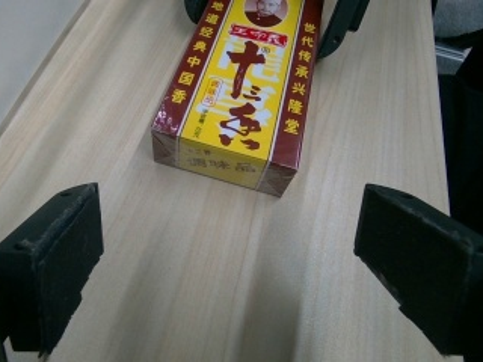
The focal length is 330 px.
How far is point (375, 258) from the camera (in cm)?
8.7
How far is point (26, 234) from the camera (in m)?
0.067
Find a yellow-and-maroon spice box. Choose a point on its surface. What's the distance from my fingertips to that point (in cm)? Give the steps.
Where the fingertips would meet: at (228, 202), depth ≈ 11.4 cm
Yellow-and-maroon spice box: at (228, 124), depth ≈ 13.1 cm
Ahead = object depth − fingertip depth = 13.1 − 11.4 = 1.7 cm
Right of the fingertips ≈ 0.2 cm
Down from the fingertips ≈ -3.0 cm
Distance = √(ahead² + right² + down²) = √(1.7² + 0.2² + (-3.0)²) = 3.5 cm
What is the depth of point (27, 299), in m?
0.063
